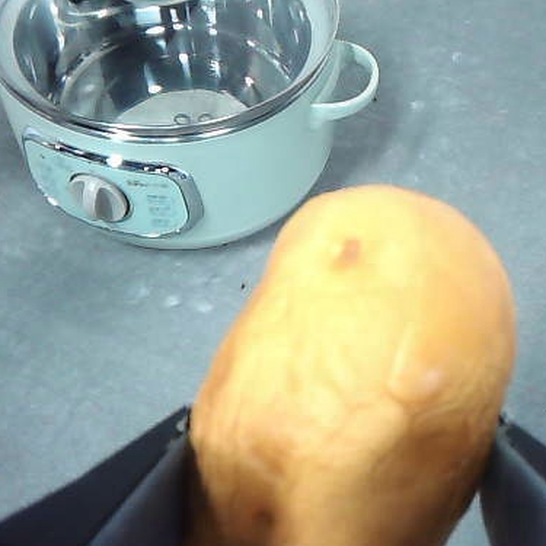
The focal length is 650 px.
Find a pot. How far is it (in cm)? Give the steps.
Pixel: (230, 195)
Opposite edges: (2, 99), (373, 99)
Span in the image = 373 − 2 = 371 px
Real span ≈ 24.2 cm
Depth = focal length × real span / span in the image = 650 × 24.2 / 371 = 42.4 cm
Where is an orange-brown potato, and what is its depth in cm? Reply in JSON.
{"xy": [357, 415], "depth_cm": 9.2}
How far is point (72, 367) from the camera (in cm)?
46.2
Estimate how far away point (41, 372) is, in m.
0.458
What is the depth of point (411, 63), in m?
0.653
